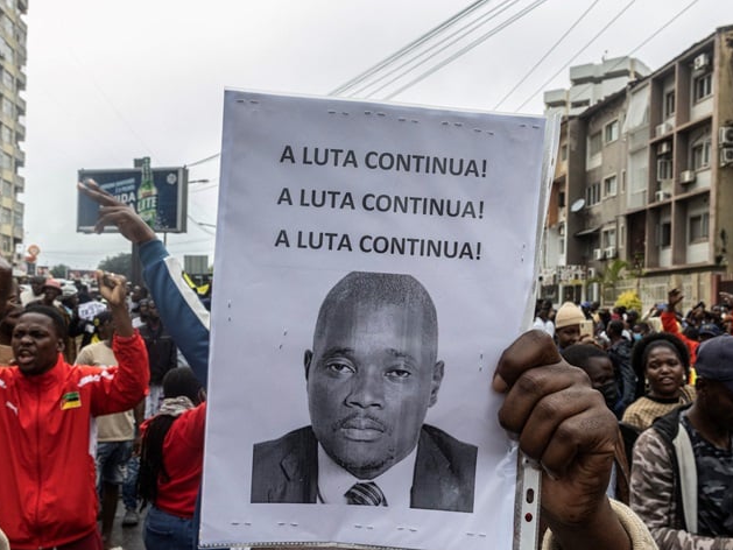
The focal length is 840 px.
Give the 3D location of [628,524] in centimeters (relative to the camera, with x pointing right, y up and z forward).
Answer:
(40, -38, 127)

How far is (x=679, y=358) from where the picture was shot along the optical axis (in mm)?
4976

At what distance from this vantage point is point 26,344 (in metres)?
3.75

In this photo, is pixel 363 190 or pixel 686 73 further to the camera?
pixel 686 73

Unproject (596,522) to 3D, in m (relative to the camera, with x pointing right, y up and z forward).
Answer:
(0.34, -0.36, 1.21)

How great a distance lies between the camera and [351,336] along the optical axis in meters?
1.31

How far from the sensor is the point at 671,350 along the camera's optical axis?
16.1ft

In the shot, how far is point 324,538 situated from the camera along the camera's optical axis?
52.4 inches

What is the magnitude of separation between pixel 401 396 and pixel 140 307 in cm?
1128

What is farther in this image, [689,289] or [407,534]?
[689,289]

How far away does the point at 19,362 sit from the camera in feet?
12.3

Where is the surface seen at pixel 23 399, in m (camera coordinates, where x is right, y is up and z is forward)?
(-1.53, -0.56, 3.77)

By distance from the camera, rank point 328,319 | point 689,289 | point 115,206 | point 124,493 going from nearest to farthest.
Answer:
point 328,319 < point 115,206 < point 124,493 < point 689,289

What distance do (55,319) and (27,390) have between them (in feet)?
1.26

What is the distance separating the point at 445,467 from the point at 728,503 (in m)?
2.14

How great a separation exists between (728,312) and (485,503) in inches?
497

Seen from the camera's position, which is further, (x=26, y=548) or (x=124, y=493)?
(x=124, y=493)

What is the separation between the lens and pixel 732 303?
12.4 m

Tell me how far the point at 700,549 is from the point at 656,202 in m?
32.7

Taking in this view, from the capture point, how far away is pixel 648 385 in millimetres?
5019

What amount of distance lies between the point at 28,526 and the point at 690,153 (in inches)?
1250

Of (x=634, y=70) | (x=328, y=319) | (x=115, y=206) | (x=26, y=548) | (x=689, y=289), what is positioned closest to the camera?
(x=328, y=319)

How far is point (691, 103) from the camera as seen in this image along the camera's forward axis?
31594 millimetres
